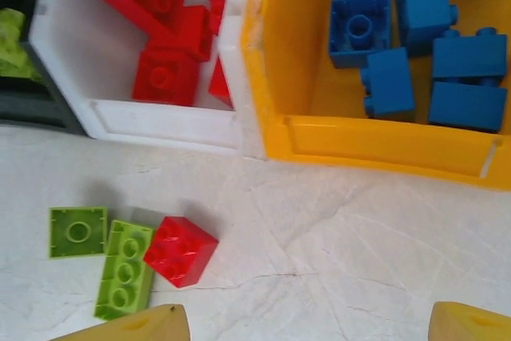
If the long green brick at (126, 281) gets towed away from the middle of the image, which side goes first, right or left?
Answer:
Left
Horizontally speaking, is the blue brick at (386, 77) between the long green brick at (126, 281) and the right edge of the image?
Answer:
Yes
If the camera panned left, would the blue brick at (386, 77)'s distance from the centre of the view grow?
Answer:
Yes
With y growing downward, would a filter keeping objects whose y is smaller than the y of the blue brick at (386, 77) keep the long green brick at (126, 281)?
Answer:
No
